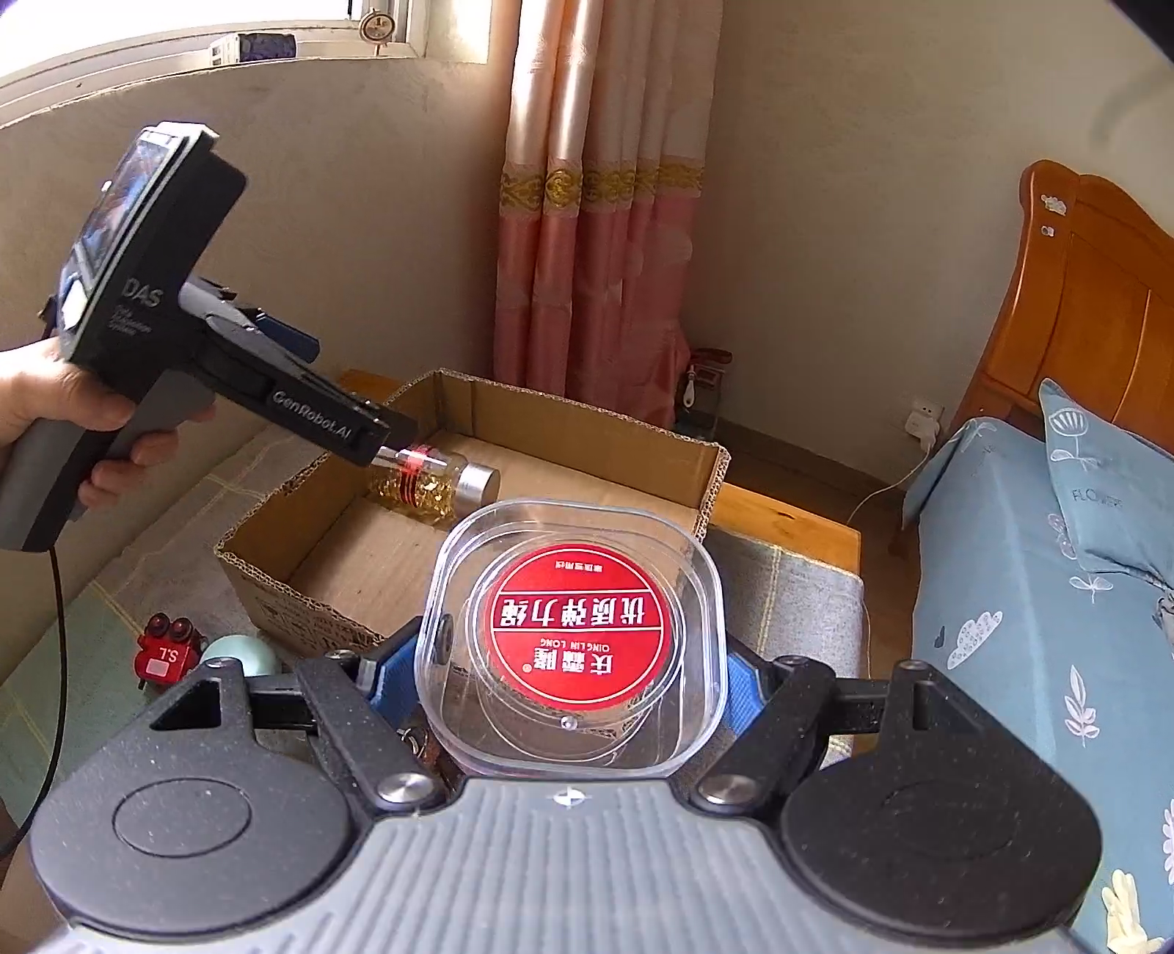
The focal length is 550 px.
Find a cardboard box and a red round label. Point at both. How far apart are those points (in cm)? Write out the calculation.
Cardboard box: pixel (323, 568), depth ~ 35.0 cm
Red round label: pixel (580, 627), depth ~ 11.5 cm
Offset in the image plane ~ 17.6 cm
Depth offset = 35.0 - 11.5 = 23.5 cm
Straight-line distance = sqrt(offset in the image plane**2 + depth offset**2) = sqrt(17.6**2 + 23.5**2) = 29.4 cm
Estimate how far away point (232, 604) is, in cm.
33.1
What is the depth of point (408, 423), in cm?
25.6
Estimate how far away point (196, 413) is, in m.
0.176
